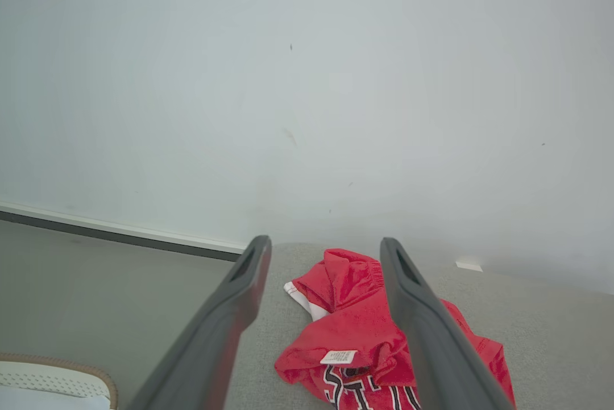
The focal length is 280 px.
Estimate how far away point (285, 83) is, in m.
0.515
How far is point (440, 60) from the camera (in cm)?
47.9
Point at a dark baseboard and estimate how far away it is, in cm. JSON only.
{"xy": [222, 257], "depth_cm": 82.0}
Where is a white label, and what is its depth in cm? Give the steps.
Pixel: (337, 356)
Endpoints: (324, 357), (353, 357)
Span in the image = 353 − 324 = 29 px
Physical span ≈ 2.6 cm
Depth = focal length × physical span / span in the image = 280 × 2.6 / 29 = 25.1 cm
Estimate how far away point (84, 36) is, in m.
0.468
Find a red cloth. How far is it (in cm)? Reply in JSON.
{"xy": [337, 291], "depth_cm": 31.4}
